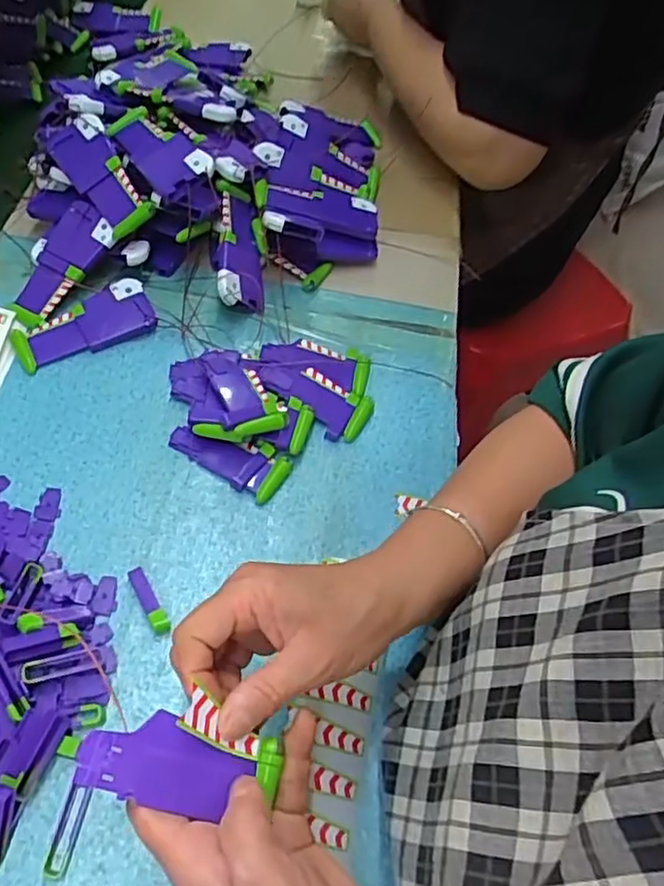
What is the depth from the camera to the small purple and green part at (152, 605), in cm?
42.6
